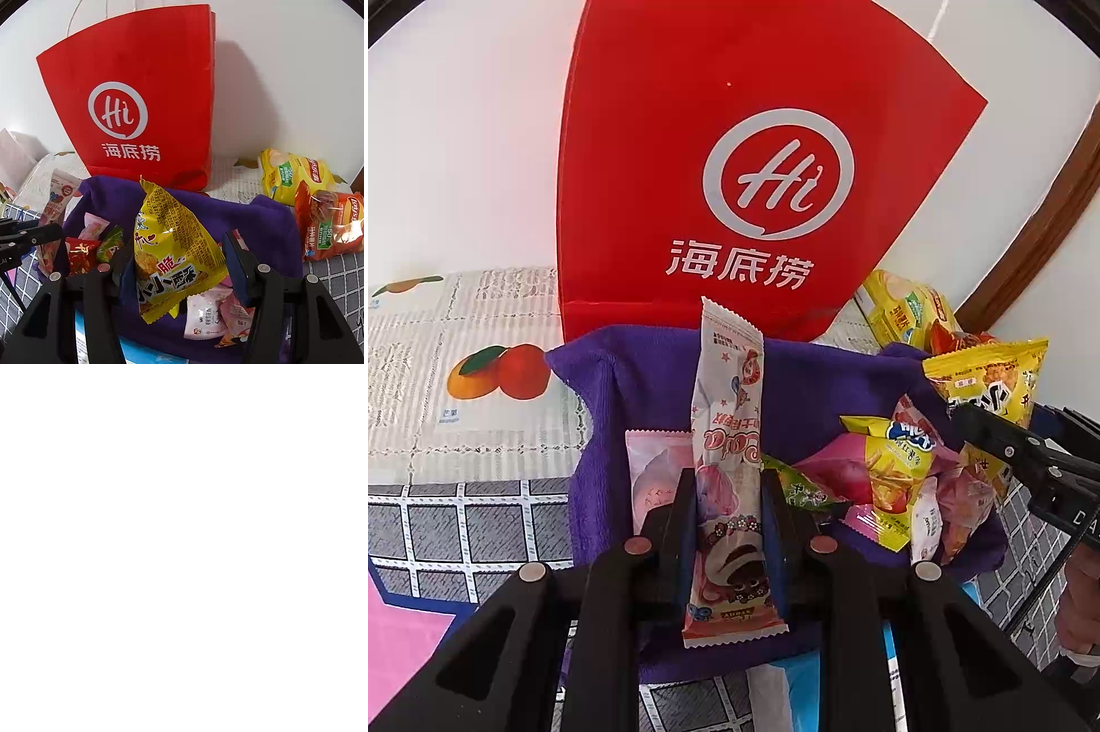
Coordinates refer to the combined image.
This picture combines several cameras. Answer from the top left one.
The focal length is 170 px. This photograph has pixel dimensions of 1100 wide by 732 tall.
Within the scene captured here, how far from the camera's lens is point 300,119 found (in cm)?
26.7

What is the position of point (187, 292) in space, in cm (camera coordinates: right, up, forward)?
(0.3, -6.9, 9.2)

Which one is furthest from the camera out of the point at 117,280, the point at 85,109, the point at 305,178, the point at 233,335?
the point at 305,178

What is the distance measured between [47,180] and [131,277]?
0.416 m

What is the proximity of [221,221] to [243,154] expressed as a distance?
18.0 centimetres

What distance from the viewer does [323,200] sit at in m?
0.187

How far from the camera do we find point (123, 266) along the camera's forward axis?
0.076m

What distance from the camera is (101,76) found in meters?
0.151

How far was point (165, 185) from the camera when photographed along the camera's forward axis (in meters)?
0.278

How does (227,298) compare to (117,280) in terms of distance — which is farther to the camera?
(227,298)

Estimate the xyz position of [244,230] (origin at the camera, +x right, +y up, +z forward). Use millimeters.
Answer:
(89, -69, 228)

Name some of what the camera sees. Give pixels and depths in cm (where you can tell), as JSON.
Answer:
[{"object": "white wall", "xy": [292, 70], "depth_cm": 20.3}, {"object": "puffy yellow packet", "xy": [172, 252], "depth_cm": 8.9}, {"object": "red sachet", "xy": [80, 255], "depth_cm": 17.7}, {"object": "red chip bag", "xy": [332, 224]}, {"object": "yellow chip bag", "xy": [292, 176], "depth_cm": 24.2}]

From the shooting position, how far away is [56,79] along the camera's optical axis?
15.1cm

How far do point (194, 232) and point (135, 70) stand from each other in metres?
0.162

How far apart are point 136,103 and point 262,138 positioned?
259 millimetres

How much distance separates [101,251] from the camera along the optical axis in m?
0.171

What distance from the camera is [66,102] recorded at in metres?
0.180
